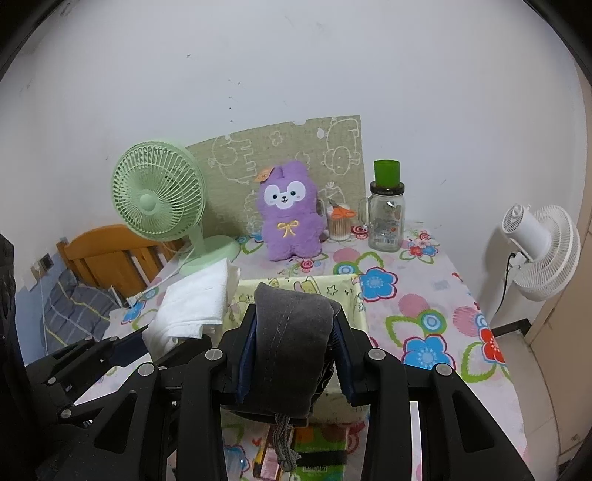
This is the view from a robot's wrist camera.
To reach the grey garment near (295, 323), which way would the white towel near (194, 303) need to slide across the image, right or left?
Options: left | right
right
Does the purple plush toy measure wider than 20 centimeters?
Options: Yes | No
No
The purple plush toy is the destination. Which way should the white towel near (194, 303) be pushed: left or right?
Options: left | right
right
Which is it for the purple plush toy to reach the grey garment near (295, 323): farther from the camera, or closer to it?
Options: closer | farther
closer
